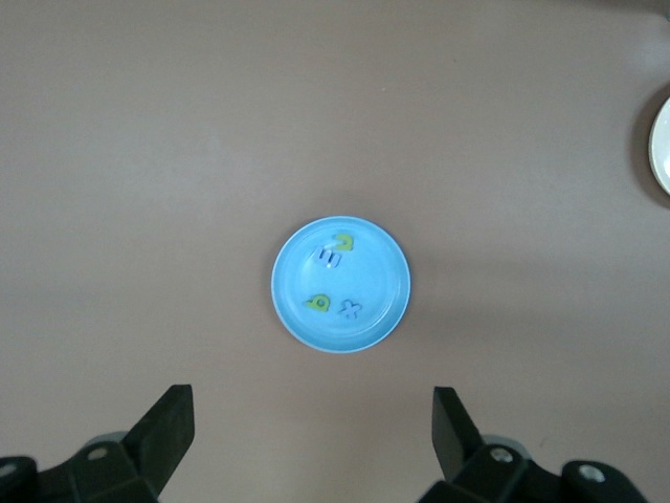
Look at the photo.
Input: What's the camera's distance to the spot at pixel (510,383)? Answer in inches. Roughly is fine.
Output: ~25 inches.
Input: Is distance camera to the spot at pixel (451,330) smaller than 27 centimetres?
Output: No.
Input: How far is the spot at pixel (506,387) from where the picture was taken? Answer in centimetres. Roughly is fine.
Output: ~63 centimetres.
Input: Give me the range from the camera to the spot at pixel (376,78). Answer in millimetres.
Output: ~584 millimetres.
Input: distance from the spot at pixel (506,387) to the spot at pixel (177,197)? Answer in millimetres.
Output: ~581 millimetres.
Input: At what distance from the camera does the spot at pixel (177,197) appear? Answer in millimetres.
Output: ~595 millimetres.
